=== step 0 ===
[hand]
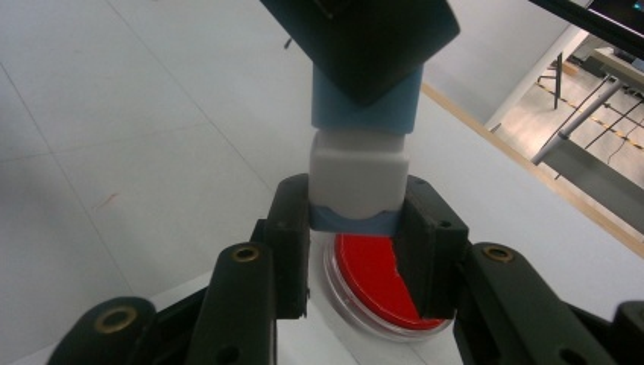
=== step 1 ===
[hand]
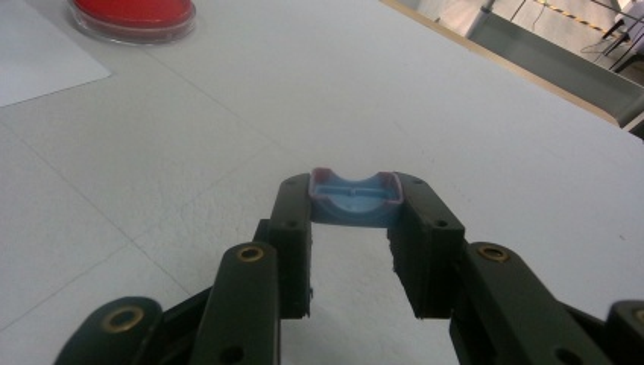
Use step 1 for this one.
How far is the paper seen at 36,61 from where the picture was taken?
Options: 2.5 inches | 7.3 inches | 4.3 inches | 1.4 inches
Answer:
7.3 inches
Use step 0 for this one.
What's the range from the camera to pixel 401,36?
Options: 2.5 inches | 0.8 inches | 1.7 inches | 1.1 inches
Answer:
2.5 inches
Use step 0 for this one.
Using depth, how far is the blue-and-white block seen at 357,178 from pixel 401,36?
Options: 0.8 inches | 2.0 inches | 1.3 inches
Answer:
1.3 inches
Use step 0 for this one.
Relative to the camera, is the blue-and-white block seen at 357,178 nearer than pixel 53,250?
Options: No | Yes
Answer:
Yes
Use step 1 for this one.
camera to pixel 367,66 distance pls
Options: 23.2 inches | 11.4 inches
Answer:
11.4 inches
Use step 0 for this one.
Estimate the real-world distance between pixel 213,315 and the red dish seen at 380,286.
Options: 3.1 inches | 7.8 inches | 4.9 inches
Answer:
4.9 inches
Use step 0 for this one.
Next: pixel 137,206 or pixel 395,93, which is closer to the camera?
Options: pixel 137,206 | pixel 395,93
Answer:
pixel 395,93
